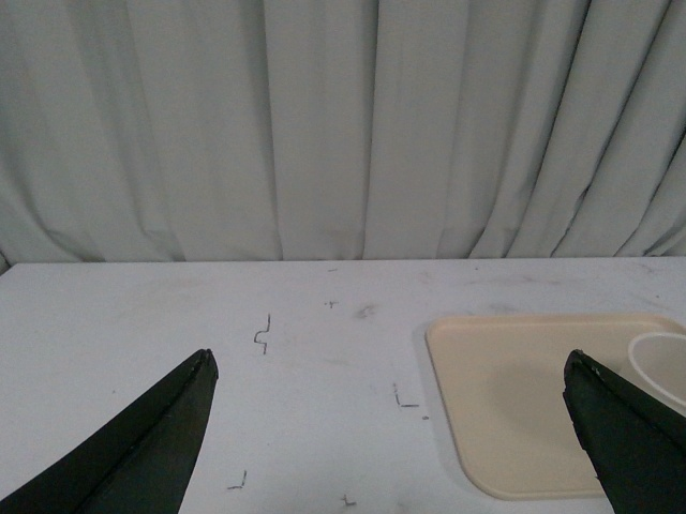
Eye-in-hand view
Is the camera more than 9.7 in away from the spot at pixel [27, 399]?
Yes.
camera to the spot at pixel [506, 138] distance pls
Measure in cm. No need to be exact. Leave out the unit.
53
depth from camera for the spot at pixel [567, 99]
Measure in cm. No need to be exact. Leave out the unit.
49
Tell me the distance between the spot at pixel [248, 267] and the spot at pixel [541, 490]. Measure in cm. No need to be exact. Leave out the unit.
45
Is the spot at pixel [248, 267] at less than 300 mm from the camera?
No.
